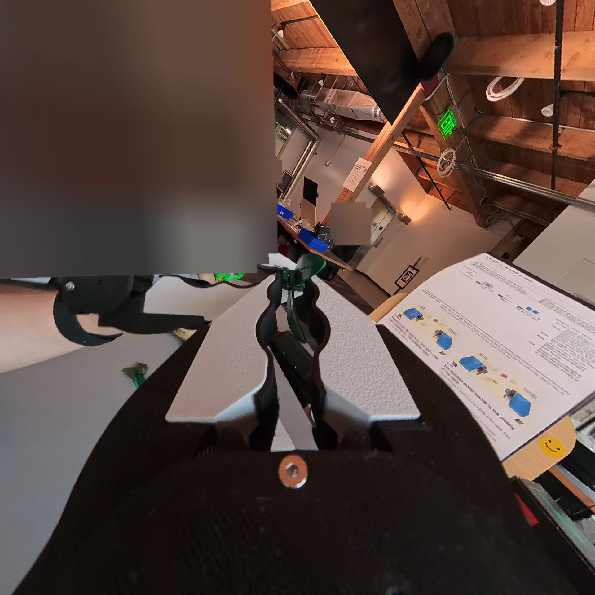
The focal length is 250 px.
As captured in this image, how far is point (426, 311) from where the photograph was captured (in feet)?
1.646

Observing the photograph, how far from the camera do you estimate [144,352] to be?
0.452m

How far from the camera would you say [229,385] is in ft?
0.237

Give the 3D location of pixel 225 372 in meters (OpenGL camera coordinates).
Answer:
(-0.022, -0.023, -0.076)

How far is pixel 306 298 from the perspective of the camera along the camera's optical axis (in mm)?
129

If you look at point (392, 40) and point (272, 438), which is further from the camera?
point (392, 40)

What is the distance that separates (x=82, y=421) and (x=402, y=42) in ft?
13.097

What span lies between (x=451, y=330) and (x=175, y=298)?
18.79 inches

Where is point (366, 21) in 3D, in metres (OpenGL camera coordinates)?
(0.670, 2.673, -2.415)

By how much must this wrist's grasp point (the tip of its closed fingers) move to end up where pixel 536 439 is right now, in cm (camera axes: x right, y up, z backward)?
(33.6, -21.2, -19.6)

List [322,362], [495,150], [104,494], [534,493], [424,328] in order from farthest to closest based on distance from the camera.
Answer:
[495,150], [424,328], [534,493], [322,362], [104,494]

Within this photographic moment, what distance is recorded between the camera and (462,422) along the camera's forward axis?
63 millimetres

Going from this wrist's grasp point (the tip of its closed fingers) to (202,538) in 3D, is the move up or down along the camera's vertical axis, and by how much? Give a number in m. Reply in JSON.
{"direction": "down", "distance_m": 0.054}

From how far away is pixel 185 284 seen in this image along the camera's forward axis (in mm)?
161

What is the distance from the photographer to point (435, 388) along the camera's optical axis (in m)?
0.071

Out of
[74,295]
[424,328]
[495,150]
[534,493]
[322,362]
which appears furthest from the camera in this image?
[495,150]

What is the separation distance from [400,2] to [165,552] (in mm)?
3920

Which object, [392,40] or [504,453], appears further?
[392,40]

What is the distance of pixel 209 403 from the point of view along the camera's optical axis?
0.067 meters

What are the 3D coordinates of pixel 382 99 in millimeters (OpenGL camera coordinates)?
(1014, 2354, -2966)

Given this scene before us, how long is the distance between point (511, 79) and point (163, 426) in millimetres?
4551

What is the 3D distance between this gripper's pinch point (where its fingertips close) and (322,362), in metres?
0.081

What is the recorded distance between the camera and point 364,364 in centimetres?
7.9

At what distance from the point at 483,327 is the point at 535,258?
14.690 ft

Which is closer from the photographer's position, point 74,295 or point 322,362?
point 322,362

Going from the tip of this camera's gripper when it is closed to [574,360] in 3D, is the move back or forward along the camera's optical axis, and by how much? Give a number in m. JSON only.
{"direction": "forward", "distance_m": 0.218}
